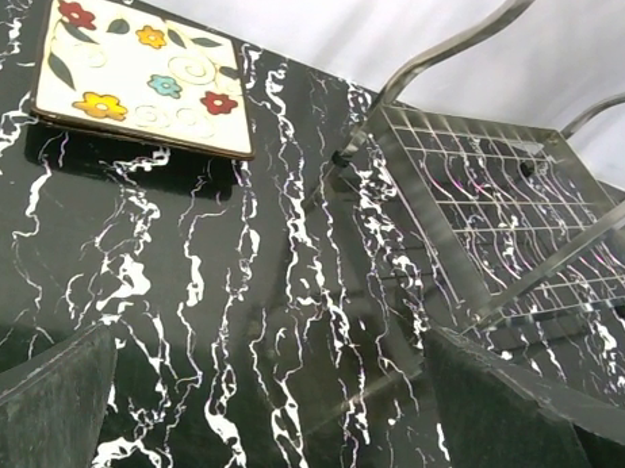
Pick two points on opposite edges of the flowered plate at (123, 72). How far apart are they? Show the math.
True size ~ 20.4 cm
Edges: (42, 52), (241, 92)
Size in pixels = sqrt((241 - 42)**2 + (92 - 52)**2) = 203 px
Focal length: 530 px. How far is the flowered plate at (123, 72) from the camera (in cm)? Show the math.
Depth = focal length * true size / size in pixels = 530 * 20.4 / 203 = 53.3 cm
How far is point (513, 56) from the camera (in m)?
0.74
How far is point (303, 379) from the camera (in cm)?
45.2
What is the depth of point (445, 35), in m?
0.71
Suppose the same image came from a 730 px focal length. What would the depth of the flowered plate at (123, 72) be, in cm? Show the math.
Depth = focal length * true size / size in pixels = 730 * 20.4 / 203 = 73.4 cm
